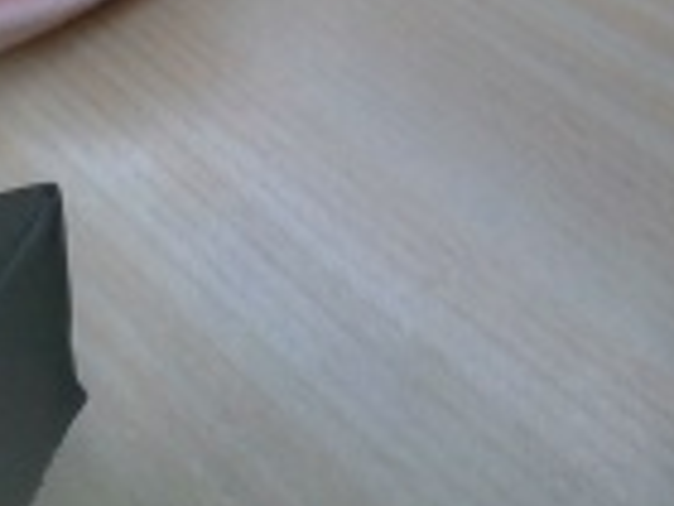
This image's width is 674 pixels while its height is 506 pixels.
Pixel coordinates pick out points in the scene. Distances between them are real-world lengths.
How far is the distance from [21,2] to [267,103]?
1.43 inches

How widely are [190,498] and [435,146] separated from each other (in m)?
0.05

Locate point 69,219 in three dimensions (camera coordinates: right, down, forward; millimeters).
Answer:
(-34, -4, 134)

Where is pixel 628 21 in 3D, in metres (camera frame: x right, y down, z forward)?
(0.038, -0.031, 0.136)

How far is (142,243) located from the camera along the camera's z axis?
131mm

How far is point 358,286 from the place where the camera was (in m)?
0.12

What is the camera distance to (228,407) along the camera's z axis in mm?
121

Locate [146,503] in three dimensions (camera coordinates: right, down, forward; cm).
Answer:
(-2.1, 2.7, 11.8)

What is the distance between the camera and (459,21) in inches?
5.47

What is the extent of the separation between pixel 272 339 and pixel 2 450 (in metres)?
0.05

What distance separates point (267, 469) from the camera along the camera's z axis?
0.12 m

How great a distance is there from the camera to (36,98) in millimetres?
142

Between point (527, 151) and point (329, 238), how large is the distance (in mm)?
27

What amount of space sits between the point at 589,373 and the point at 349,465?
0.094ft

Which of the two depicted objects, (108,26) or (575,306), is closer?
(575,306)

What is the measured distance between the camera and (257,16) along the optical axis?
0.14 metres

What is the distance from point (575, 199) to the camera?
4.98 inches

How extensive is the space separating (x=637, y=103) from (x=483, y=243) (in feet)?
0.09

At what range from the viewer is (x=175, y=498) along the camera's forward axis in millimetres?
117
